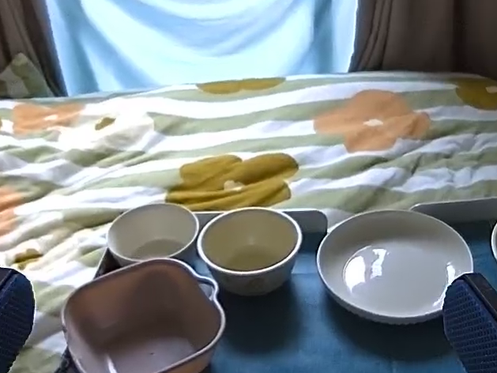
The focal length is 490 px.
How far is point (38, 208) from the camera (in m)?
1.013
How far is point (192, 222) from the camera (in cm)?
57.9
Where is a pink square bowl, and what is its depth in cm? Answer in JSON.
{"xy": [144, 334], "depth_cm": 48.5}
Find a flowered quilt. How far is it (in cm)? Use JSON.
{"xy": [162, 156], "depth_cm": 116.2}
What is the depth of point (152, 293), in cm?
50.5
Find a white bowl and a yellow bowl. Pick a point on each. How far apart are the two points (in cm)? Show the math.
White bowl: pixel (152, 235), depth ≈ 59.8 cm
Yellow bowl: pixel (248, 250), depth ≈ 56.7 cm
Gap in the image plane ≈ 12.0 cm
Depth gap = 59.8 - 56.7 = 3.1 cm
Straight-line distance = √(gap in the image plane² + depth gap²) = √(12.0² + 3.1²) = 12.4 cm
